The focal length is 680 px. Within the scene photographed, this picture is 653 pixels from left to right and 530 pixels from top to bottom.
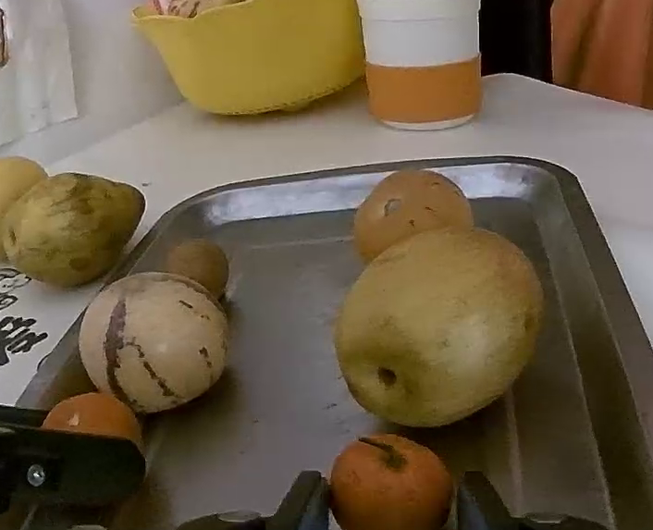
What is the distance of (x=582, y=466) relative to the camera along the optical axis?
16.9 cm

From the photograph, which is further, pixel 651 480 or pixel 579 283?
pixel 579 283

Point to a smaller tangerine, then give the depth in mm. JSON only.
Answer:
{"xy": [390, 491], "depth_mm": 133}

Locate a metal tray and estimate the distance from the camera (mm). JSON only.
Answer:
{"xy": [608, 334], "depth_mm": 199}

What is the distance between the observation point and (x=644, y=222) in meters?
0.303

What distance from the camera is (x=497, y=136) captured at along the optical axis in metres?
0.429

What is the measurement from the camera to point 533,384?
8.00 inches

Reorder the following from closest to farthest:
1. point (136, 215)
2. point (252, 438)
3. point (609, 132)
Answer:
1. point (252, 438)
2. point (136, 215)
3. point (609, 132)

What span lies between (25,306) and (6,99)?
22.5 cm

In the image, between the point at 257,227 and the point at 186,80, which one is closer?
the point at 257,227

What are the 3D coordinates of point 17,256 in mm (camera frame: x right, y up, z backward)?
(-139, 6, -290)

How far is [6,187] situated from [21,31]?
187 mm

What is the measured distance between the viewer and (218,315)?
0.737 ft

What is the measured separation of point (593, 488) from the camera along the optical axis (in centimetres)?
16.2

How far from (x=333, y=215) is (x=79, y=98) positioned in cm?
28.8

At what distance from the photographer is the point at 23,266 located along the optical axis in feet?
0.960

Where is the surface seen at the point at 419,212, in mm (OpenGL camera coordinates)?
(33, 19, -247)

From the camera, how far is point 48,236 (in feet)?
0.938

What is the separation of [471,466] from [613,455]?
0.127ft
